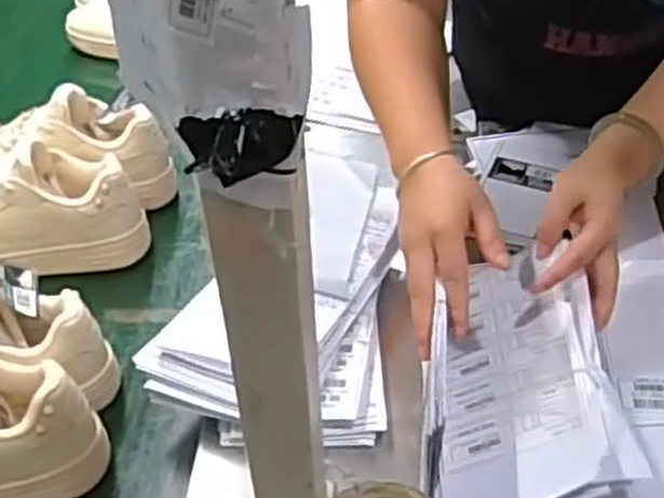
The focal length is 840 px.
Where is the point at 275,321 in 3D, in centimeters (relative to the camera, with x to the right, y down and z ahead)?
(-2.7, 3.6, 40.7)

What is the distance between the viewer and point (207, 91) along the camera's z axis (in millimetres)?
329

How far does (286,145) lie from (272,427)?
7.28 inches

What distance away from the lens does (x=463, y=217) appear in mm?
612

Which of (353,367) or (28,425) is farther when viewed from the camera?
(353,367)

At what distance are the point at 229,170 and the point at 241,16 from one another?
57mm

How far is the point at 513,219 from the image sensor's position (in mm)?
891

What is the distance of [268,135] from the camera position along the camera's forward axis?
33.6cm

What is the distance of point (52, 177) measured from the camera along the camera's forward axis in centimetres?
85.8

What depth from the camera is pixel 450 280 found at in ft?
1.975

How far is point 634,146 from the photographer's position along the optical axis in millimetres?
676

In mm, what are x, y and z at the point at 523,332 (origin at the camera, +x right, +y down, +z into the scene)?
(153, 66, 657)

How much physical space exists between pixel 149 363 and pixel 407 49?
334mm

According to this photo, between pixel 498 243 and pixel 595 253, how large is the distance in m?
0.091

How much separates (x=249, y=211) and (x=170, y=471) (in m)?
0.362

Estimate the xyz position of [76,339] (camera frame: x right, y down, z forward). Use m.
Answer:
(-0.202, 0.073, 0.676)

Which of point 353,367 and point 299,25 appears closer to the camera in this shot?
point 299,25

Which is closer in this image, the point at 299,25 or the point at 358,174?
the point at 299,25

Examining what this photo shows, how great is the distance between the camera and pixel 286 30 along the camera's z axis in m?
0.319

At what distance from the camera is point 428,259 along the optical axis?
0.612 metres

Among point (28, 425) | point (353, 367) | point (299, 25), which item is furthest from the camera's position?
point (353, 367)

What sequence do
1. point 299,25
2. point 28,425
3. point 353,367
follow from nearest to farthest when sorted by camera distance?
1. point 299,25
2. point 28,425
3. point 353,367

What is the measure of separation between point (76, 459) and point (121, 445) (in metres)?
0.059
